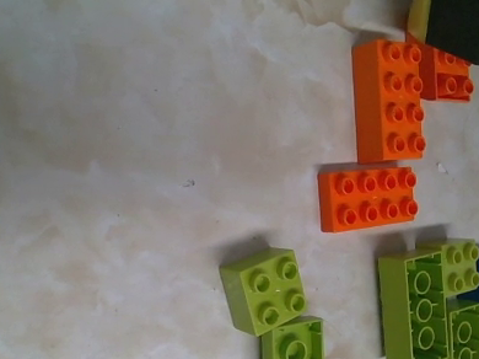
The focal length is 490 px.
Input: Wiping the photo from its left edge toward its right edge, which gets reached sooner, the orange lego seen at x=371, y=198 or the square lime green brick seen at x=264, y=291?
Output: The square lime green brick
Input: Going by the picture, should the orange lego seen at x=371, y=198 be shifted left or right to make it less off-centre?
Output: Left
